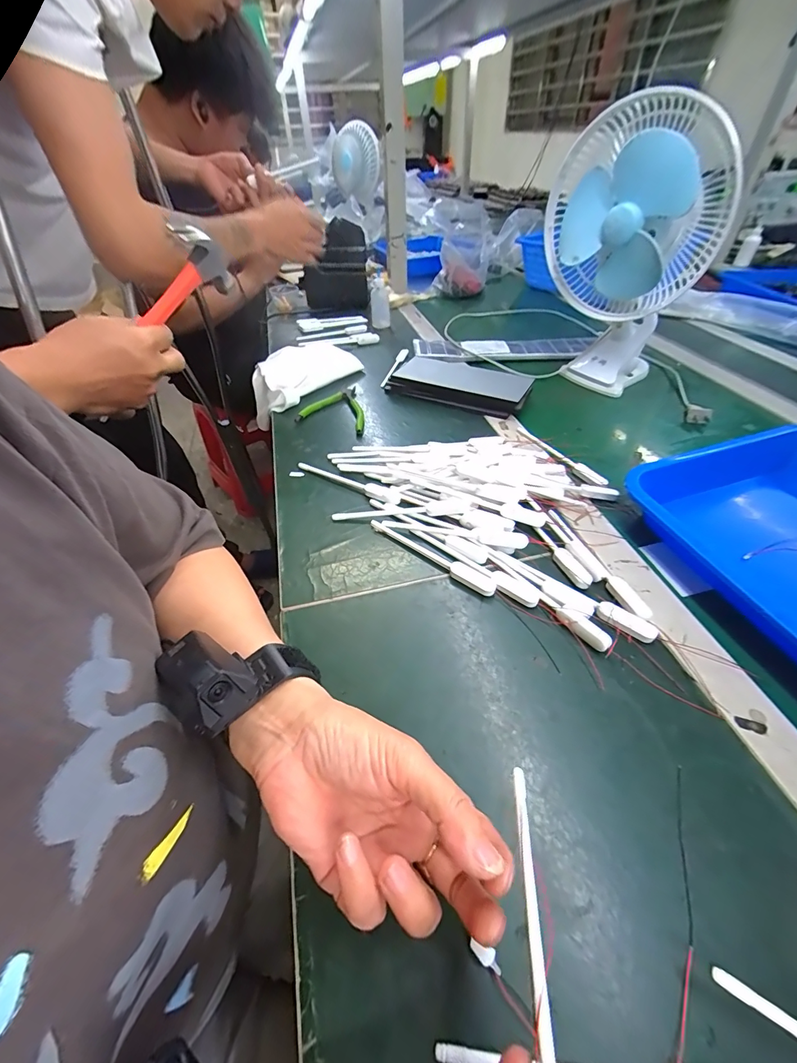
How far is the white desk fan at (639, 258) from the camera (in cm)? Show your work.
Edges: (724, 108), (563, 376)
Real size parallel to the image plane ≈ 43.1 cm
Size in pixels = √((724 - 563)² + (376 - 108)²) = 313 px
Focal length ≈ 400 px
Distance from the camera = focal length · real size / size in pixels = 400 · 43.1 / 313 = 55.1 cm
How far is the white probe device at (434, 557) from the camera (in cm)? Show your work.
Edges: (372, 526), (496, 589)
Real size parallel to the image plane ≈ 13.5 cm
Size in pixels = √((496 - 372)² + (589 - 526)²) = 139 px
Distance from the camera = focal length · real size / size in pixels = 400 · 13.5 / 139 = 38.8 cm
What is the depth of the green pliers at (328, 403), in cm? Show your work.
Edges: (296, 417), (365, 417)
Real size parallel to the image plane ≈ 10.3 cm
Size in pixels = 365 - 296 = 69 px
Distance from the camera = focal length · real size / size in pixels = 400 · 10.3 / 69 = 59.7 cm
